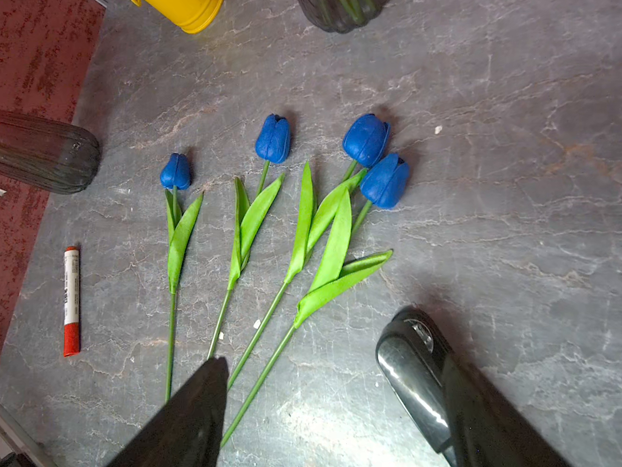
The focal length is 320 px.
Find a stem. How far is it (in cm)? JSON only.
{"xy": [291, 331], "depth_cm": 28.5}
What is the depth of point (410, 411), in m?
0.187
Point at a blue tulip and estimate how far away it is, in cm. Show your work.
Location: (272, 143)
Opposite edges: (267, 160), (283, 118)
Span in the image = sqrt((283 - 267)**2 + (160 - 118)**2) = 45 px
True span ~ 4.3 cm
Depth = focal length * true span / span in the image = 320 * 4.3 / 45 = 30.6 cm
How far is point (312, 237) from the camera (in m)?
0.285
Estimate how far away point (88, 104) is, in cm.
56.5
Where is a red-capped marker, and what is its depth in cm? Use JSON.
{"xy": [73, 268], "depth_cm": 45.9}
